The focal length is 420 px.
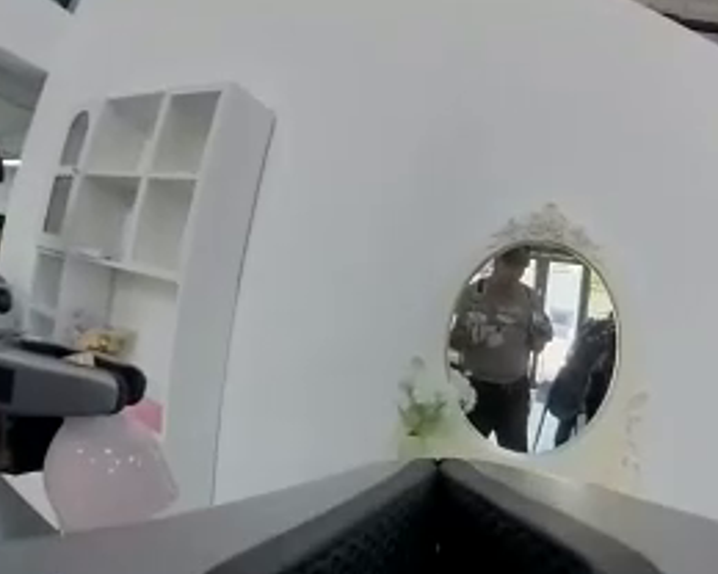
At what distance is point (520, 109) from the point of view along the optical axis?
1091mm

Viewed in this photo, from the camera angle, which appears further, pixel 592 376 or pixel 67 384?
pixel 592 376

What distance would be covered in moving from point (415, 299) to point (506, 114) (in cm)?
61.3

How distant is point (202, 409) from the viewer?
1.392 meters

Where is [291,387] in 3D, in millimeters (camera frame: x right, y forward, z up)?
(-215, 1327, -316)

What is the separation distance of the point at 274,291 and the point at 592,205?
39.63 inches

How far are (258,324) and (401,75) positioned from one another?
944 millimetres

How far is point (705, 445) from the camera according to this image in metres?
0.831

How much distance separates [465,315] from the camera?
3.680 ft

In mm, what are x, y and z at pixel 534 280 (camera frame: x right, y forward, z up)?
(466, 1047, 13)

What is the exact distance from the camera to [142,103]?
1479 millimetres

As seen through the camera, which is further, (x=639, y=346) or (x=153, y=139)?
(x=153, y=139)

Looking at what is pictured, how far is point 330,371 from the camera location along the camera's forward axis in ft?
4.175

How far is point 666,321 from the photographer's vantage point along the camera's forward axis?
896 millimetres

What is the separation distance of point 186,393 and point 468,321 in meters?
0.900

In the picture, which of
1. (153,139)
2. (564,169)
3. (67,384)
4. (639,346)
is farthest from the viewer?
(153,139)

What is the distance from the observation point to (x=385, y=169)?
1251mm

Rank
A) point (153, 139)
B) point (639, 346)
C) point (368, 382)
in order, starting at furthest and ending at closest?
point (153, 139) > point (368, 382) > point (639, 346)

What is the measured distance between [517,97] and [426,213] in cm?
45.1

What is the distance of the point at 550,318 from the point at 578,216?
11.45 inches

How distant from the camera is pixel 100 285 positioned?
1.669 metres

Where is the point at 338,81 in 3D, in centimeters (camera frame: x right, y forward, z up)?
(-9.0, 135.5, 70.8)

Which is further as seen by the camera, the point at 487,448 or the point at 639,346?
the point at 487,448
